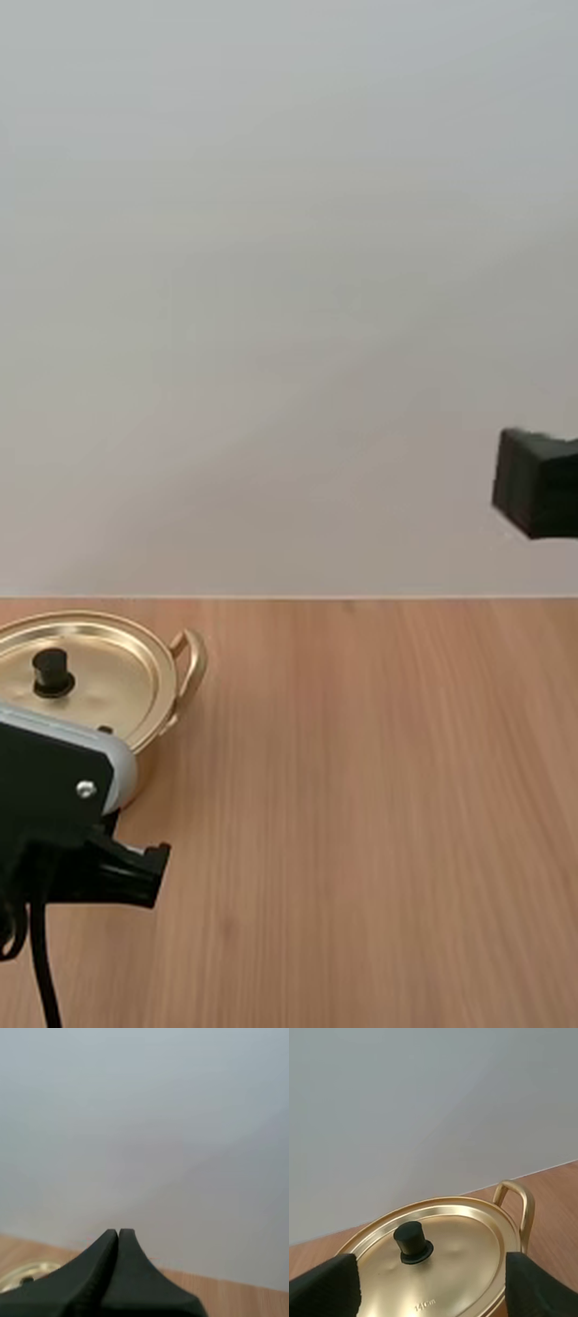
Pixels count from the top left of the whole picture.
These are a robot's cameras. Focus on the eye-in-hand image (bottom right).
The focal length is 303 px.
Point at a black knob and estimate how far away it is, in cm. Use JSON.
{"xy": [412, 1241], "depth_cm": 22.8}
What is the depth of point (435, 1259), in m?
0.232
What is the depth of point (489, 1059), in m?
0.366
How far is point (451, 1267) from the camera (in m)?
0.223
